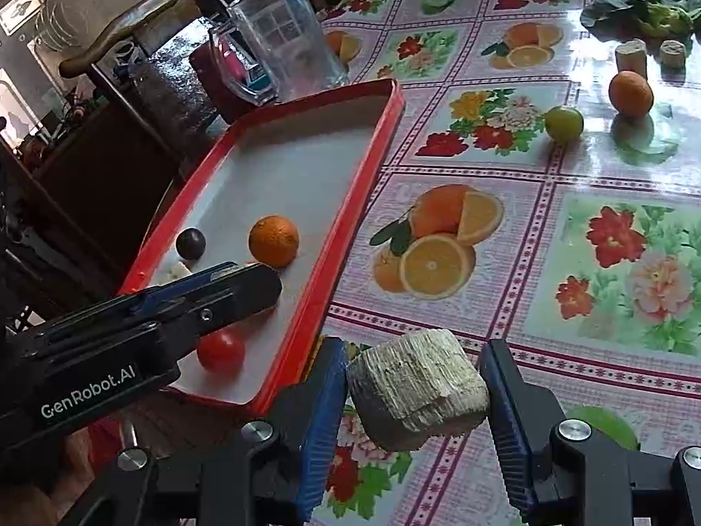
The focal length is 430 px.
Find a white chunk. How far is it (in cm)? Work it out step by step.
Pixel: (413, 386)
Opposite edges: (358, 413), (474, 368)
Size in the image = sqrt((474 - 358)**2 + (413 - 368)**2) = 124 px
Actual size ~ 3.1 cm
Distance = focal length * actual size / size in the image = 430 * 3.1 / 124 = 10.8 cm
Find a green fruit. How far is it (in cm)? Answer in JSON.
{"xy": [565, 125], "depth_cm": 26.7}
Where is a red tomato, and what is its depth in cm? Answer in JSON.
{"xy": [220, 351], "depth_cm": 22.9}
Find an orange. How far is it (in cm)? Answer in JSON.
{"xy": [274, 238], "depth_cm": 27.7}
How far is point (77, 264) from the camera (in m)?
1.013
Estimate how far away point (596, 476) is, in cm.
6.3
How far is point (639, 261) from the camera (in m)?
0.202
